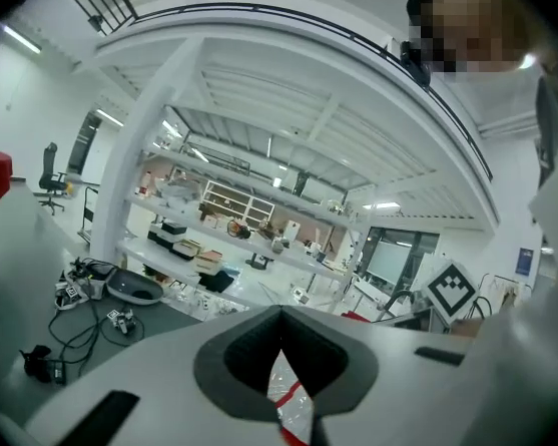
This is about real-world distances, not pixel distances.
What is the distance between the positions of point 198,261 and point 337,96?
82.48 inches

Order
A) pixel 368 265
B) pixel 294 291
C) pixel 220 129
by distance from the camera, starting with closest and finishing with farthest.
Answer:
pixel 220 129 < pixel 294 291 < pixel 368 265

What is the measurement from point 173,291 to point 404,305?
14.035ft

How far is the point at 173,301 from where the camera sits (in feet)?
3.692

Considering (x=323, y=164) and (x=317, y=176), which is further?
(x=317, y=176)

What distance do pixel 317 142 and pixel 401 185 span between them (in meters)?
1.789

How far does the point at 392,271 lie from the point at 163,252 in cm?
540.8

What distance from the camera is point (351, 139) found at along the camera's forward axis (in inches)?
83.29

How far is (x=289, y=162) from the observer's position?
1546mm

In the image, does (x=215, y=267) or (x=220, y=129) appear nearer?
(x=215, y=267)

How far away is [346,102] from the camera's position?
1.493 m

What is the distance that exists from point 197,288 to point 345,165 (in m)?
1.443

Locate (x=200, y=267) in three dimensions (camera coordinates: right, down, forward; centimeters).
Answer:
(-62.3, 34.8, 109.7)

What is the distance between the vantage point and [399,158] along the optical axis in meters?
1.942

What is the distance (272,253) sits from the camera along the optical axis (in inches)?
40.58

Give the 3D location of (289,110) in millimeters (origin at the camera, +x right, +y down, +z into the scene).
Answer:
(152, -1708, 2018)

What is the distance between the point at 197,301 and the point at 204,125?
1736mm

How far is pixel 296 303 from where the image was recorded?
1.266 m

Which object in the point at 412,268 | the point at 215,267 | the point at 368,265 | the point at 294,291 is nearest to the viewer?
the point at 215,267

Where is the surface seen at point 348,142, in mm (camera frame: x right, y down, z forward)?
(1126, -1323, 2213)

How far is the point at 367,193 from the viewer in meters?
3.534

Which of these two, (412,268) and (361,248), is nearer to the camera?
(361,248)

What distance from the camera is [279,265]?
4.436 metres
